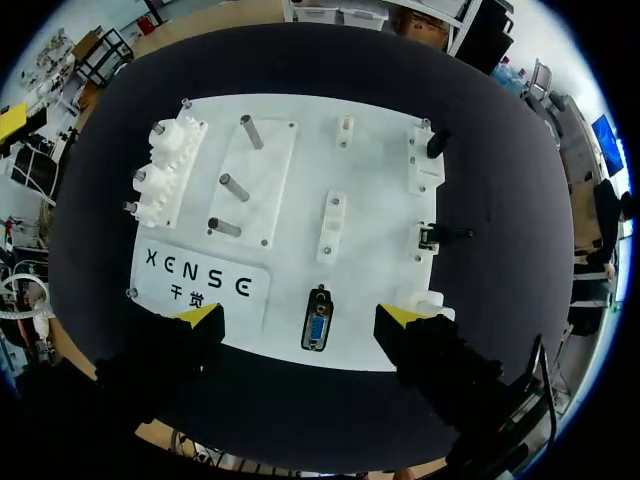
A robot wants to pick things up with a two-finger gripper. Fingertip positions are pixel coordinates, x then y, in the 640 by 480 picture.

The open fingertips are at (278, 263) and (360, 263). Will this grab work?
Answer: No

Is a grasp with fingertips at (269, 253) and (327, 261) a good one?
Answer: No

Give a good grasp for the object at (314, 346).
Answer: [[290, 311], [342, 320]]

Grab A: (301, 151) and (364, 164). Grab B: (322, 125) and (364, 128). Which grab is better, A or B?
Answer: B

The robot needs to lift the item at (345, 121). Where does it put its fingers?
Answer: [[325, 130], [362, 132]]

